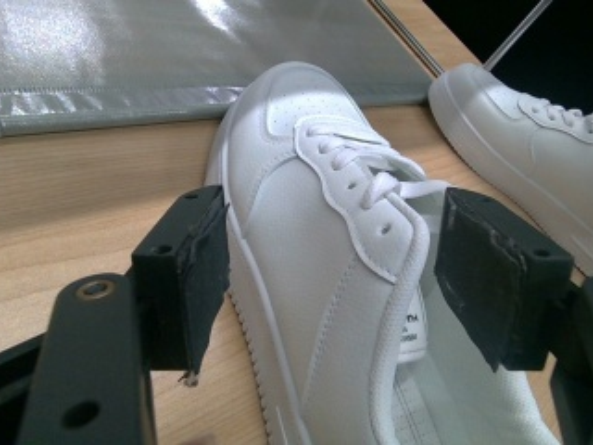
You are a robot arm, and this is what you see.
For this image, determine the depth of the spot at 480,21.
768 millimeters
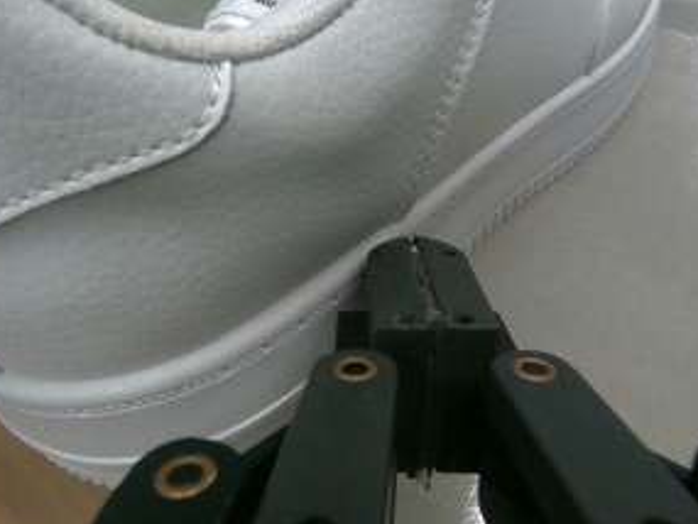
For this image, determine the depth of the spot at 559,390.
65 millimeters
